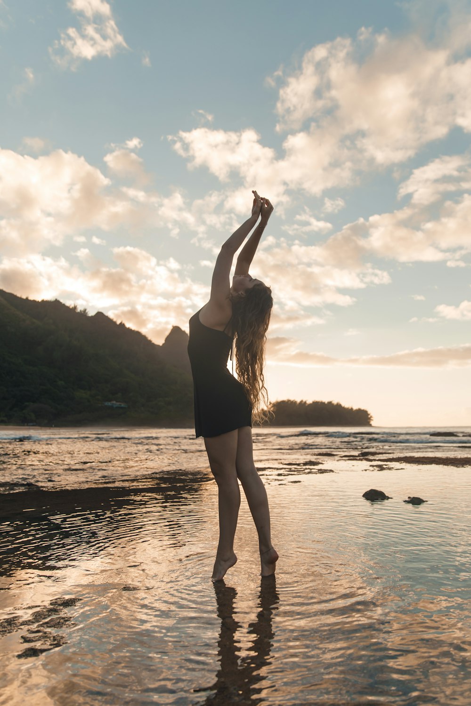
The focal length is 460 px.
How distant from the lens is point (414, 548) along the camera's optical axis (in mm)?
3238

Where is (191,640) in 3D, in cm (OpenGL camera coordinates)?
(-18, -119, -193)

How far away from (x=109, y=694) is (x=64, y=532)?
103 inches

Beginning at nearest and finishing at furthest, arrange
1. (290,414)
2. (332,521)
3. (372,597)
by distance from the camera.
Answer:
(372,597)
(332,521)
(290,414)

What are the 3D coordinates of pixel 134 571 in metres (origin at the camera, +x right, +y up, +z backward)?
(-0.62, -1.34, -2.85)

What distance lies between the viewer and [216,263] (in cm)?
289

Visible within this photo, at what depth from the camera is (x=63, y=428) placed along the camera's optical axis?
40.9 meters

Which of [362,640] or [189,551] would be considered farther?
[189,551]

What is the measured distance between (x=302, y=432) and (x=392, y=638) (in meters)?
34.4

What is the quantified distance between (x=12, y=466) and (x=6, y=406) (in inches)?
1489

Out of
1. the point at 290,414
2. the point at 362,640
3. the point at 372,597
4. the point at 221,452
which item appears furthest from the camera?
the point at 290,414

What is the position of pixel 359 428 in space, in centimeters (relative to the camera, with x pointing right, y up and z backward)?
(1386, -839, -5191)

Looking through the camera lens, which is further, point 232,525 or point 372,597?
point 232,525

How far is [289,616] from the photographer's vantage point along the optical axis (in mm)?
2160

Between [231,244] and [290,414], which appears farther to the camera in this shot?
[290,414]

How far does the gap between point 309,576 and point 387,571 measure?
477 millimetres

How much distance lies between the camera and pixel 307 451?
588 inches

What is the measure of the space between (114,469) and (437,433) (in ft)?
102

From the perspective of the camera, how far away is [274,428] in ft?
169

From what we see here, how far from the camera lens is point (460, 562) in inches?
114

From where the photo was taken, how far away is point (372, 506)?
4828 mm

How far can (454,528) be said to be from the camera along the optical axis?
3781 millimetres

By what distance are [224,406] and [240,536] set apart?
144 cm
